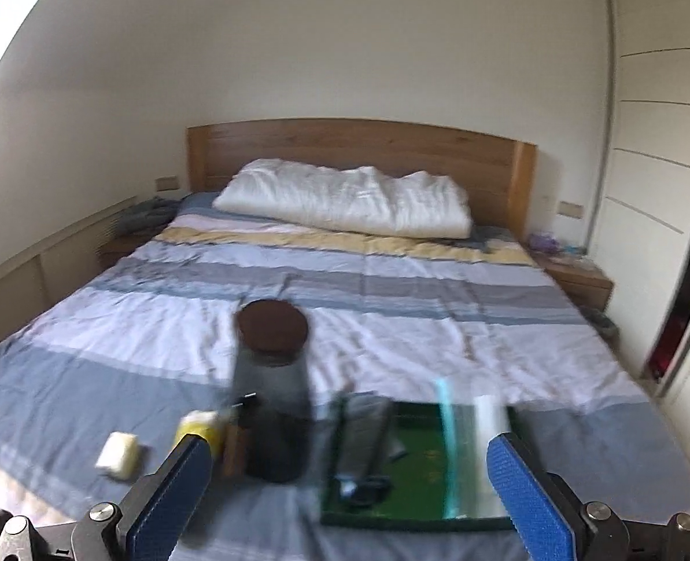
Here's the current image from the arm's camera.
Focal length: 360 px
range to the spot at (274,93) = 1.74 m
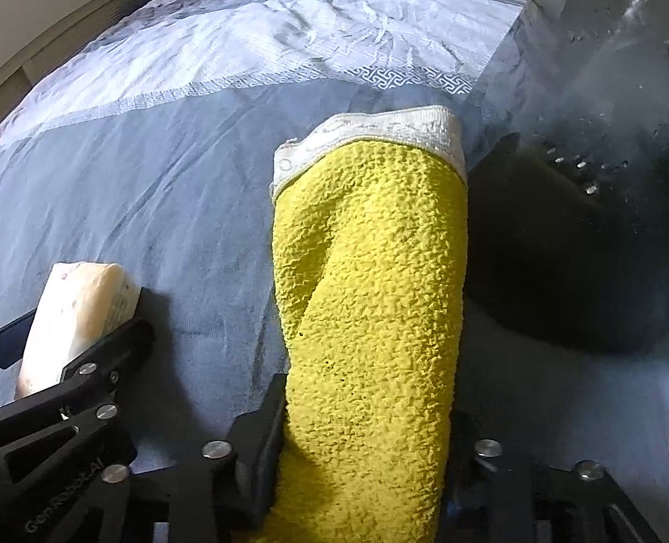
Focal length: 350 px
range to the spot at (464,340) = 0.12 m
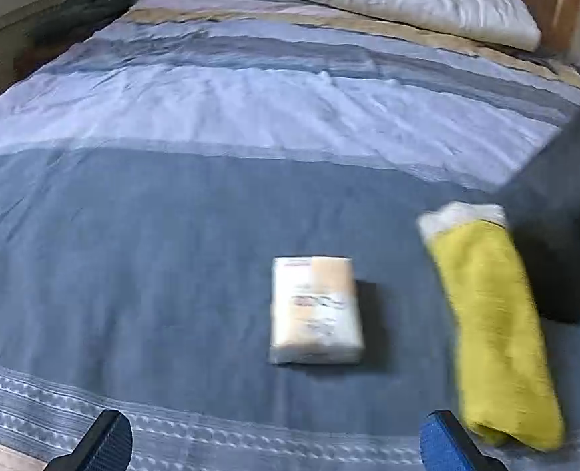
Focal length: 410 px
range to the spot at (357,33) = 0.98 m
